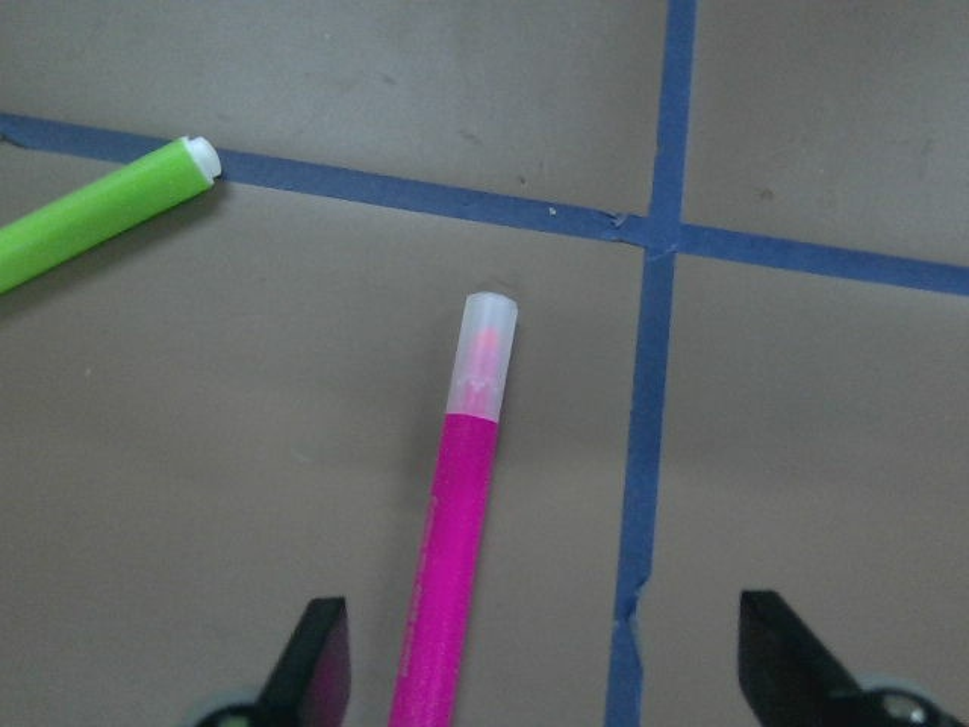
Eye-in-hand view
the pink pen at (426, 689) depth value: 182 millimeters
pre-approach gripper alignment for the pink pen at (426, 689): Left: 28 millimeters / down: 29 millimeters
